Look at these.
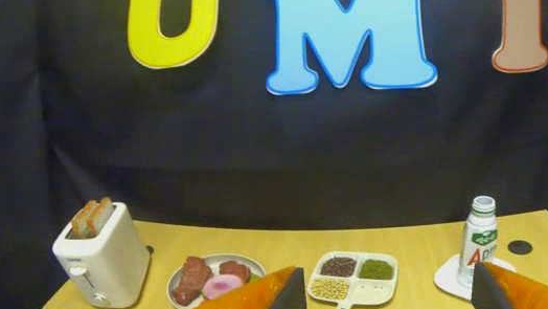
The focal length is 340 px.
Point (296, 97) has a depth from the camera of 626 mm.
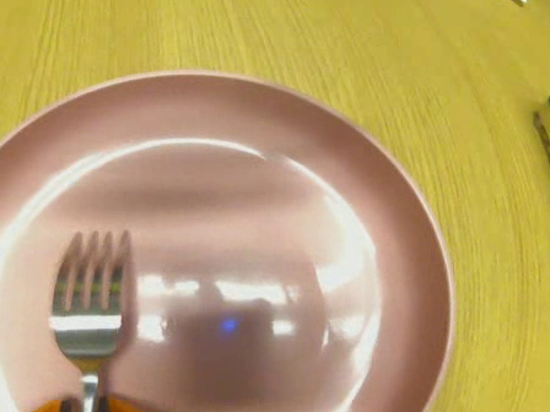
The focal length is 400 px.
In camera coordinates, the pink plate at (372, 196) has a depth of 163 mm.
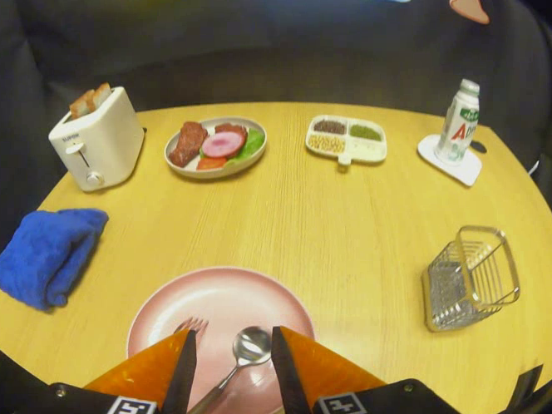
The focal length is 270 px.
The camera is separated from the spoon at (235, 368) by 215 mm.
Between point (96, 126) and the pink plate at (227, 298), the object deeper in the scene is point (96, 126).
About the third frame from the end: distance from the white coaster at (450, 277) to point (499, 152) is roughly 320 mm
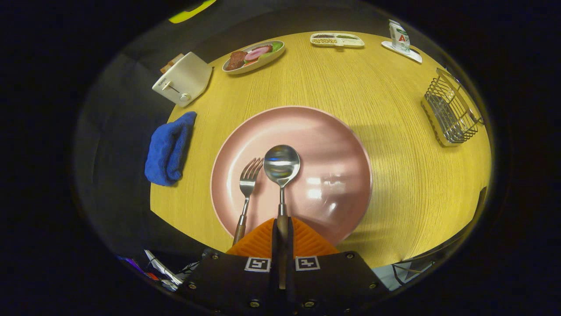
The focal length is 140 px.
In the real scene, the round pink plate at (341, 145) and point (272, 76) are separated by 234 mm, point to point.
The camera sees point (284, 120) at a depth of 190 mm.
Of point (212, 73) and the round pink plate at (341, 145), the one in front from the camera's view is the round pink plate at (341, 145).
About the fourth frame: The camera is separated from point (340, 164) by 154 mm.
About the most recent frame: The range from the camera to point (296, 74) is 237 mm.
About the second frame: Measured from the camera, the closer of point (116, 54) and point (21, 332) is point (21, 332).
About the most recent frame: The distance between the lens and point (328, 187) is 151 mm.
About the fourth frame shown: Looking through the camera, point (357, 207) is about 128 mm away.
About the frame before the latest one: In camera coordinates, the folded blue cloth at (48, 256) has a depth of 245 mm.
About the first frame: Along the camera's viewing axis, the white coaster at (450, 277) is 508 mm out.
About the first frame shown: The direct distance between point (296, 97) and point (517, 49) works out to 453 mm.
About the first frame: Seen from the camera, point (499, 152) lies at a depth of 586 mm.
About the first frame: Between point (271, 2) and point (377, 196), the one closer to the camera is point (271, 2).
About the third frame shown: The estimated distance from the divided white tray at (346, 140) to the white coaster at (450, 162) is 223 mm.
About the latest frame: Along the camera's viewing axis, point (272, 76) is 256 mm out.
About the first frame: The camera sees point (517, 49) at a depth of 498 mm.
